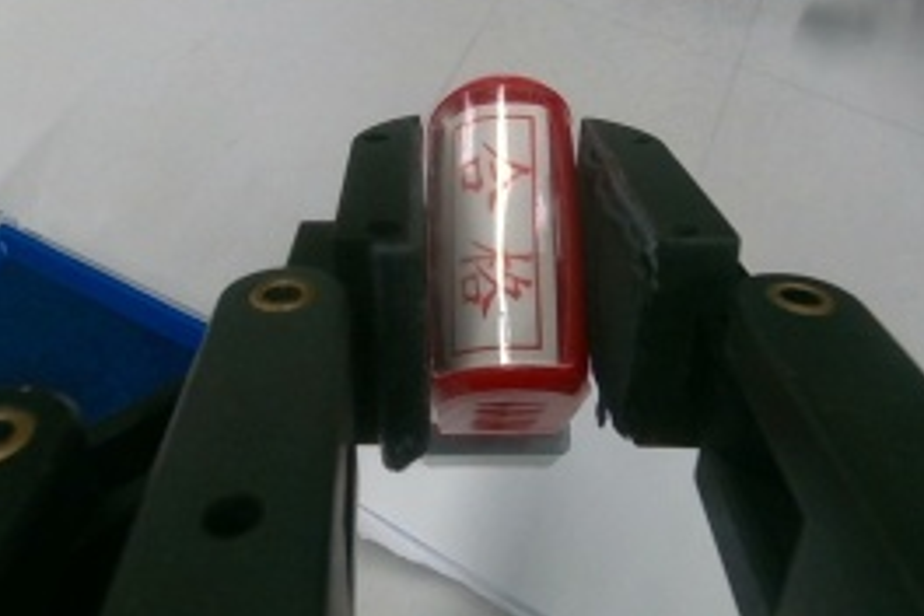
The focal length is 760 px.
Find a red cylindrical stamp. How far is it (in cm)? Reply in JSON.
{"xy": [505, 334], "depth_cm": 9.7}
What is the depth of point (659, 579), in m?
0.190
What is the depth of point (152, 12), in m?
0.278
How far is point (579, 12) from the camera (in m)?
0.288
